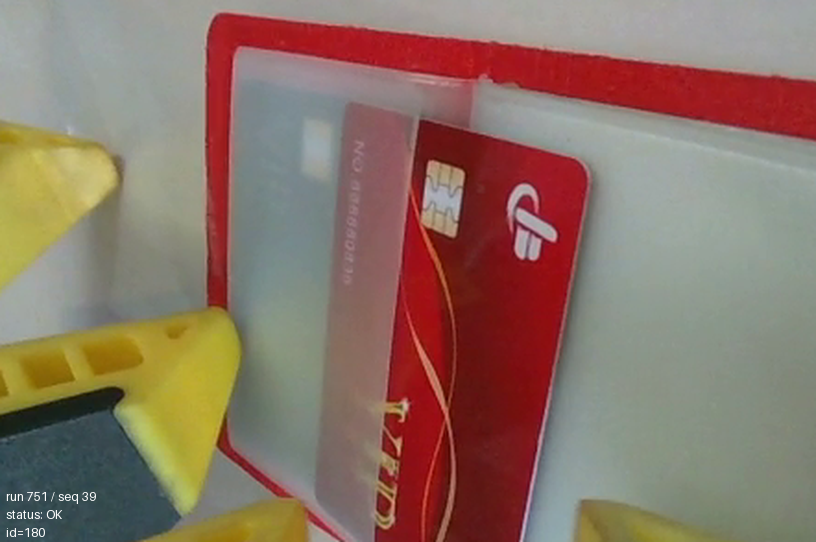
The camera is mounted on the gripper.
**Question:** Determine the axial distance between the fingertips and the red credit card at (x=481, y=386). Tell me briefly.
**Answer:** Close to 3.2 cm.

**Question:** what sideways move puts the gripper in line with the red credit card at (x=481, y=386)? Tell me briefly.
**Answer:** For the red credit card at (x=481, y=386): 0.7 cm right.

